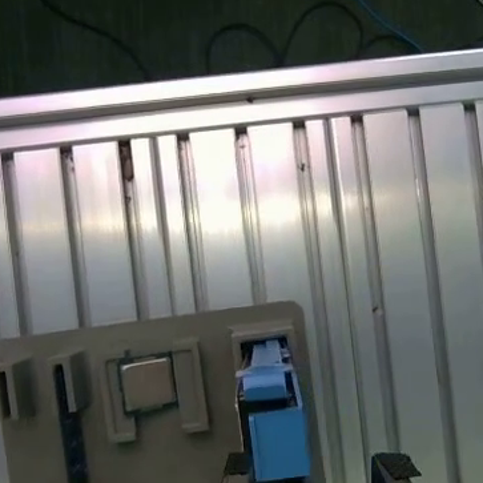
After a 90-degree counterclockwise rotation of the image, is the disk positioned below or above the chip seen at <147, 382>? Format: JSON Answer: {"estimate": "above"}
If the chip seen at <147, 382> slid into the disk, which way would the disk get knocked from the camera's view, left or right? Format: JSON Answer: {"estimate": "right"}
Making a collage where they overlap and the real depth order is kept, which of the chip seen at <147, 382> or the disk goes in front? Format: JSON Answer: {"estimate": "the disk"}
Moving straight from the camera at a steady speed, which of the chip seen at <147, 382> or the disk would be reached sooner? Format: JSON Answer: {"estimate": "the disk"}
